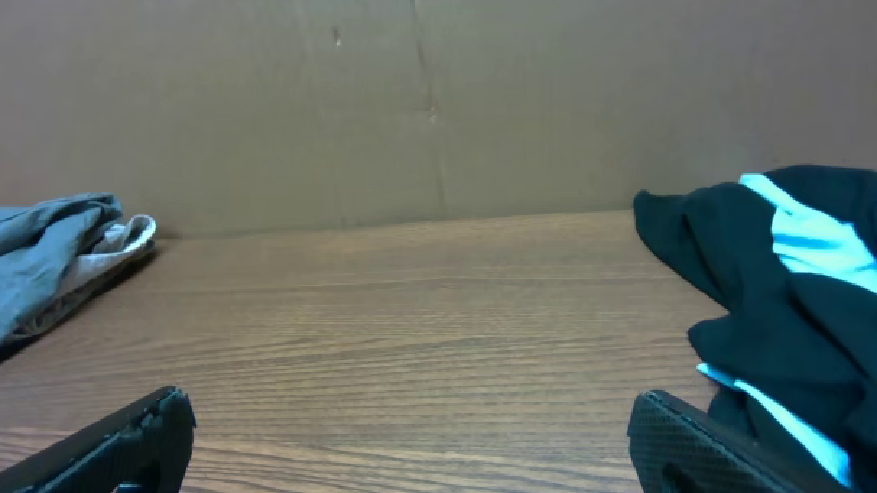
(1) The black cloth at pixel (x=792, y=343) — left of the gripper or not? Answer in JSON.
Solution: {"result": false}
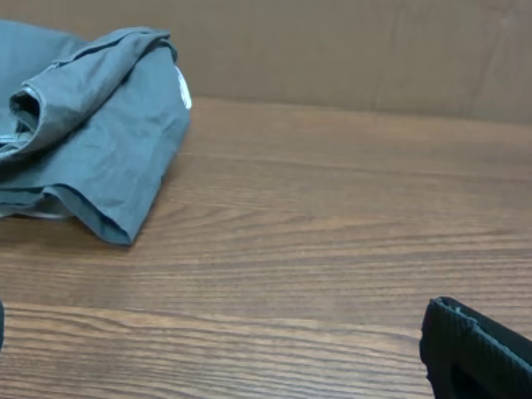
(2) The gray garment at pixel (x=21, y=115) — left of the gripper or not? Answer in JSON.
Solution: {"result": true}
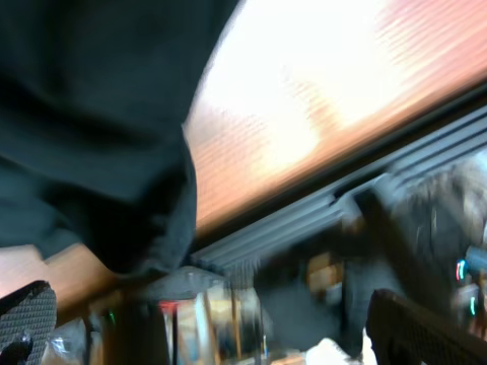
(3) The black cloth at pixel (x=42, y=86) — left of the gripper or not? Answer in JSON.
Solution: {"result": true}
